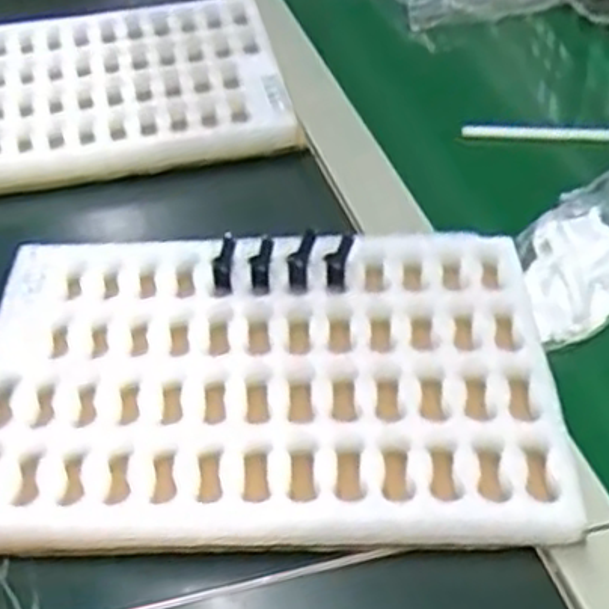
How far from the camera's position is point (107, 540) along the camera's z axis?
1.348ft

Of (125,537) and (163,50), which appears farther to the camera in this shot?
(163,50)

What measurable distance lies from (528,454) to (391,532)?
0.077 meters

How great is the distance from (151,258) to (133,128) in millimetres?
128

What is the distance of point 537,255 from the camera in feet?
1.839

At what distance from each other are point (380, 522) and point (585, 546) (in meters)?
0.089

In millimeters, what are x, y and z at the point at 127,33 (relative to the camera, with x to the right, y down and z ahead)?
(-129, -197, 717)

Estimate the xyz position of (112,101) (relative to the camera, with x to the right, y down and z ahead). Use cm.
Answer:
(-12.9, -13.6, 65.7)

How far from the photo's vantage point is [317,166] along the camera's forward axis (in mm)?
646

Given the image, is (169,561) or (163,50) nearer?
(169,561)

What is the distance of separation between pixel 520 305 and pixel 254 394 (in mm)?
142

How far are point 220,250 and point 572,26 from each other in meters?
0.433

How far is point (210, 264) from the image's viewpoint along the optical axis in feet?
1.746

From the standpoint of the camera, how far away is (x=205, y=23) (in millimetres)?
725

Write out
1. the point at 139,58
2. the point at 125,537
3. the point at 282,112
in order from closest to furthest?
the point at 125,537 → the point at 282,112 → the point at 139,58

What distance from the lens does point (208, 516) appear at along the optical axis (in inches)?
16.26

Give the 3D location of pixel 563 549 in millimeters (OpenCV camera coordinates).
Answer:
(109, 104, 420)

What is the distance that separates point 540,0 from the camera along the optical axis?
799mm

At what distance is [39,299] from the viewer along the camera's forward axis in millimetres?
507

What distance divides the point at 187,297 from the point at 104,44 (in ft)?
0.939

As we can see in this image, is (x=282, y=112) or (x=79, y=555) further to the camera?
(x=282, y=112)

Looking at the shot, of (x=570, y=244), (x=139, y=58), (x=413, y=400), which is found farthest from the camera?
(x=139, y=58)

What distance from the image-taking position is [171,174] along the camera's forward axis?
0.630 metres
